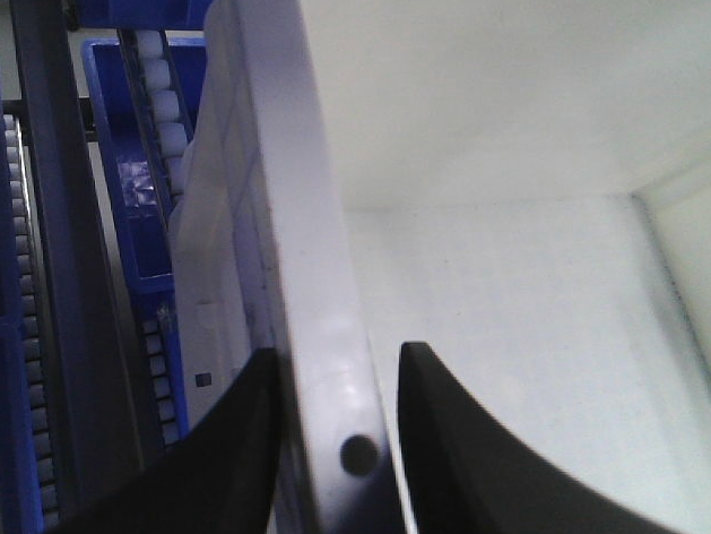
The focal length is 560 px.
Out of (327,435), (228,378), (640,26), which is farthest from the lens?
(640,26)

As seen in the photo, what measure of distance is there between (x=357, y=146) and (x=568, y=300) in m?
0.21

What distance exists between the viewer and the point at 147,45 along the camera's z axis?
495mm

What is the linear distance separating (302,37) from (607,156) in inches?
12.11

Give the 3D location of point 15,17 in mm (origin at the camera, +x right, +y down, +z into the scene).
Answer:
(-276, -203, 441)

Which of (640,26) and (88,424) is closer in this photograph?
(640,26)

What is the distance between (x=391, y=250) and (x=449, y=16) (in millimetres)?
177

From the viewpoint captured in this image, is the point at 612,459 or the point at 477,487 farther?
the point at 612,459

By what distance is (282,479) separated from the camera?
10.7cm

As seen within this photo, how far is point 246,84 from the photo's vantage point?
0.389ft

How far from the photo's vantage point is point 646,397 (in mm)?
402

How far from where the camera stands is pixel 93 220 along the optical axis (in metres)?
0.41

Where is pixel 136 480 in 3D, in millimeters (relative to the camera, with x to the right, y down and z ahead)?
(-27, 26, 70)

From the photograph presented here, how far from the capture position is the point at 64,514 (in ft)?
1.05

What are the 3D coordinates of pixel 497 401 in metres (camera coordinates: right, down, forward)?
(0.088, 0.083, 0.352)

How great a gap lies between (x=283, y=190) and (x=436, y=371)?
0.05m

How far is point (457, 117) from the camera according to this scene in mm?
280

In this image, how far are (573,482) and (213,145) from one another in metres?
0.15

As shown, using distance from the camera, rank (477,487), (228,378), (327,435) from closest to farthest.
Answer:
(477,487) → (327,435) → (228,378)

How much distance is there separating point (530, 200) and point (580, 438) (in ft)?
0.54

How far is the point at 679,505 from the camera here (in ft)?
1.23

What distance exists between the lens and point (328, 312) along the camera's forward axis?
10.6cm

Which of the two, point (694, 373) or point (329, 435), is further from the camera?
point (694, 373)
